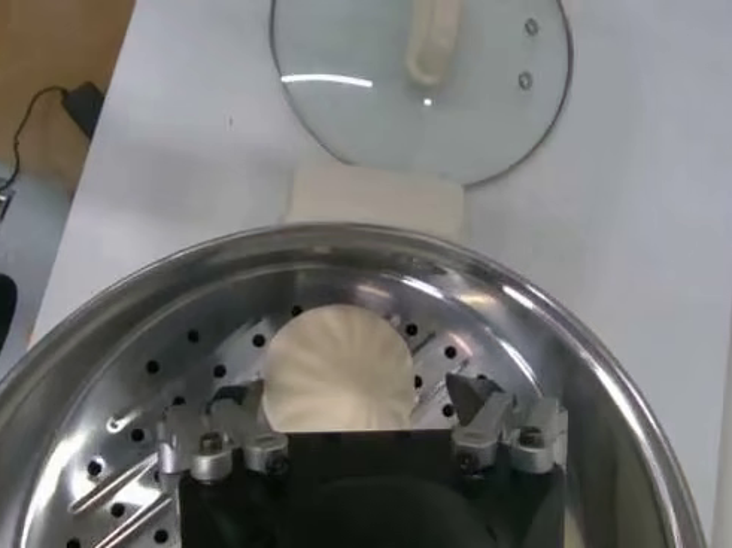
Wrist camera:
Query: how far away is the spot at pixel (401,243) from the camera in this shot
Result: The spot at pixel (401,243) sits about 24.9 cm away.
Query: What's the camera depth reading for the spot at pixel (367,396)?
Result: That's 23.0 cm.
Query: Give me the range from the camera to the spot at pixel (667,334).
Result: 46.3 cm or so.
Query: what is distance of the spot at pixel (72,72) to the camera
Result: Depth: 114.3 cm.
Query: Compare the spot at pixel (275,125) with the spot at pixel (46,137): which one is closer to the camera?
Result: The spot at pixel (275,125) is in front.
